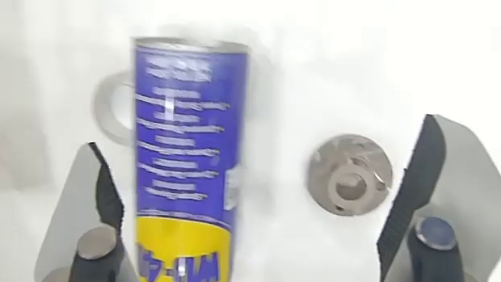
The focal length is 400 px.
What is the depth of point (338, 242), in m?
0.279
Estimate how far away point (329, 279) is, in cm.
28.8
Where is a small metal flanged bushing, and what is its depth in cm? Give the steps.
Pixel: (350, 170)
Endpoints: (307, 174), (392, 174)
Size in the image = 392 - 307 = 85 px
Physical size ~ 5.4 cm
Distance from the camera = focal length * physical size / size in the image = 400 * 5.4 / 85 = 25.4 cm
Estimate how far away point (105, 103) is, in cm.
27.4
